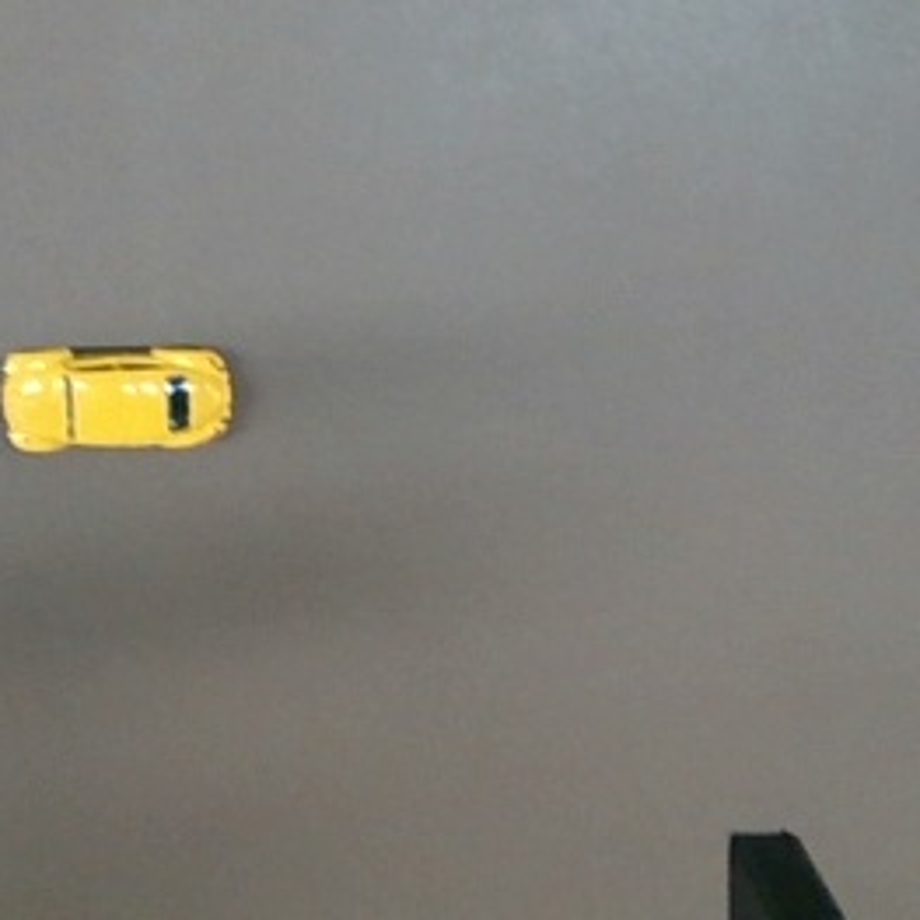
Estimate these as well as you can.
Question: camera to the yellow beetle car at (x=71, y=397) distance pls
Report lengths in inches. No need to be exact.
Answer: 24 inches or so.

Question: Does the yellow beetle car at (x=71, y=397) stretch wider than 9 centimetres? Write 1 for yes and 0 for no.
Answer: 0

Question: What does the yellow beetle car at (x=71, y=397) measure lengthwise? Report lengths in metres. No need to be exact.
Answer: I'd say 0.10 metres.

